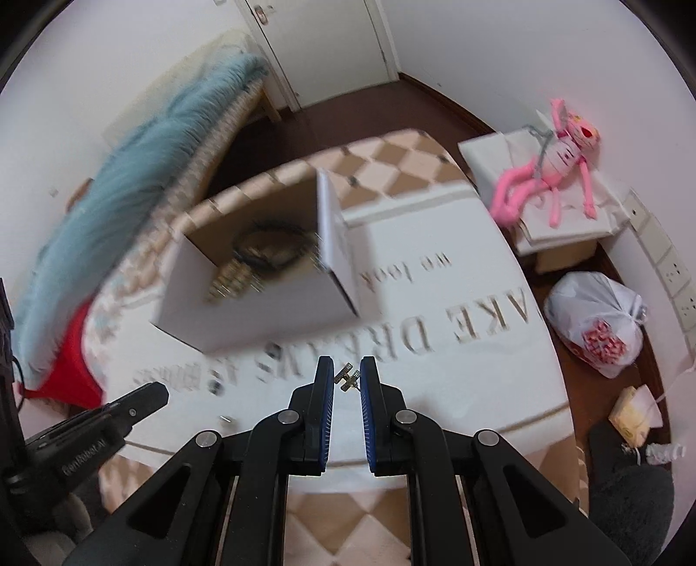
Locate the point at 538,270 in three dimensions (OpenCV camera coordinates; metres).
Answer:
(0.476, -0.066, 0.537)

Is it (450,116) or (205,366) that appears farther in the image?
(450,116)

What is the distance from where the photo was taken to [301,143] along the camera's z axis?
1.392m

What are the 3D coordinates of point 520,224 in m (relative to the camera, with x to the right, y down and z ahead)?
(0.382, -0.157, 0.481)

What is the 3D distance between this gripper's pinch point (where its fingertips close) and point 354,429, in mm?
77

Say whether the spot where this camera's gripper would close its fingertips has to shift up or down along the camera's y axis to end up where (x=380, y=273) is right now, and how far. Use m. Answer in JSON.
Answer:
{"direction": "up", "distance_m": 0.057}

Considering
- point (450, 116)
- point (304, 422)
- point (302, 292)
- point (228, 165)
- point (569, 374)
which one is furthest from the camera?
point (228, 165)

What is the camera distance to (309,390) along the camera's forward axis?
94 millimetres

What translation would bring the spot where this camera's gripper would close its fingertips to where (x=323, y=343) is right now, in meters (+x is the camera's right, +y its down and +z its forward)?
(-0.019, 0.002, 0.091)

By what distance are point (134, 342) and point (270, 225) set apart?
0.928 feet

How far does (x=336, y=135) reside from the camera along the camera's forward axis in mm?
1319

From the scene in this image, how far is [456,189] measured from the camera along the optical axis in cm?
26.2

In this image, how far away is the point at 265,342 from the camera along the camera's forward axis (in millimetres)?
238

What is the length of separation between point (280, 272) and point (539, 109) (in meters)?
0.904

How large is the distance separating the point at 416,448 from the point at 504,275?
0.189 m

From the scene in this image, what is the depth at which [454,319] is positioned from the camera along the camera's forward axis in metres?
0.196

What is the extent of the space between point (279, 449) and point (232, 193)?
441mm

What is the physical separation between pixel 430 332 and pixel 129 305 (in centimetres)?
47.7

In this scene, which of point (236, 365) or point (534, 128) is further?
point (534, 128)

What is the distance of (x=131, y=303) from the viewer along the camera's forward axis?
36.4 cm

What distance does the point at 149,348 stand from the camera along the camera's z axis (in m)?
0.291

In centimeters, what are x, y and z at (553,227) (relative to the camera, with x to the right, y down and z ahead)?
(46.3, -15.4, 45.3)

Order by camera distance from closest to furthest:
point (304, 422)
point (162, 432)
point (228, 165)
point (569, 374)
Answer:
point (304, 422) < point (162, 432) < point (569, 374) < point (228, 165)

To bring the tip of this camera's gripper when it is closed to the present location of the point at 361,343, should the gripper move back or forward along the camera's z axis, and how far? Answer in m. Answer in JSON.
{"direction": "forward", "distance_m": 0.081}

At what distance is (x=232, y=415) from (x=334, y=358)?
0.357ft

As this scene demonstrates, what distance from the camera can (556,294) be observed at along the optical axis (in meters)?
0.508

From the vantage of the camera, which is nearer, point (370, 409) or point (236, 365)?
point (370, 409)
